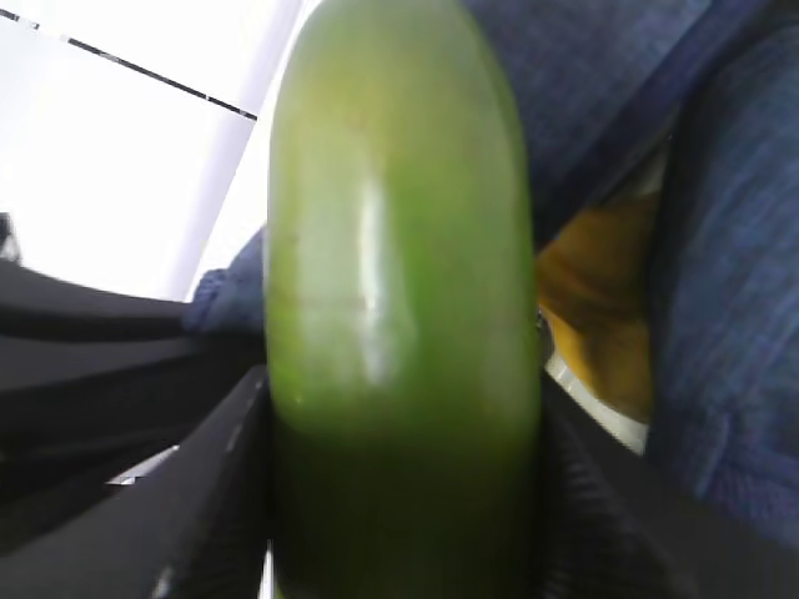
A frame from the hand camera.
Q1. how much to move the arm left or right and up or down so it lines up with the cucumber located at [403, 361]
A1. 0.001 metres to the right and 0.028 metres up, then it's aligned.

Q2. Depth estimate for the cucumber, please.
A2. It's 0.083 metres away.

